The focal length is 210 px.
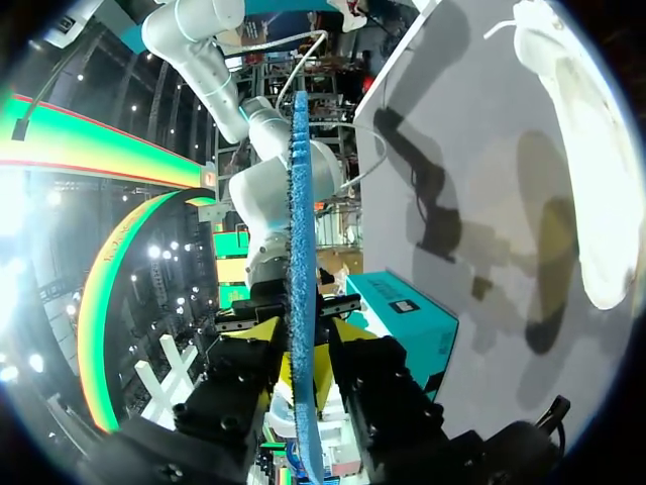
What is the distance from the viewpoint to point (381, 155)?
62.4 centimetres

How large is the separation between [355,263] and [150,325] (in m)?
5.308

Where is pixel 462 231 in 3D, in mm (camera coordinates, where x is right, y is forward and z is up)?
(256, 304, 15)

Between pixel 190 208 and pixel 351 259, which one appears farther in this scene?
pixel 190 208

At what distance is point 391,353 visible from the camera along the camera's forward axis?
77mm

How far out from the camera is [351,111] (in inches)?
88.39

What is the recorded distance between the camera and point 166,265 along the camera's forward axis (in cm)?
488.5

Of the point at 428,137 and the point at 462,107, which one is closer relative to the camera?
the point at 462,107

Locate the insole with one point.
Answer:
(300,202)

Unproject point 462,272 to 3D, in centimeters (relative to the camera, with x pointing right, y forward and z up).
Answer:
(26.1, 30.7, -5.6)

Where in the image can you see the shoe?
(580,172)

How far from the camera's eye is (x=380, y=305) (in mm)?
427

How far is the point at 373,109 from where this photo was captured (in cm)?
61.1

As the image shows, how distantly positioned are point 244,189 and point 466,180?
359mm

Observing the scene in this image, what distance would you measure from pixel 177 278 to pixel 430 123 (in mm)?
6758

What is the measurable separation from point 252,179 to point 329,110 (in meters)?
2.384

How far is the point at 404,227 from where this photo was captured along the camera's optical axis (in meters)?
0.529

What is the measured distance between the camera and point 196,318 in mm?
6144

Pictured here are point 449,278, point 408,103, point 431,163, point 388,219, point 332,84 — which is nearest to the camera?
point 449,278
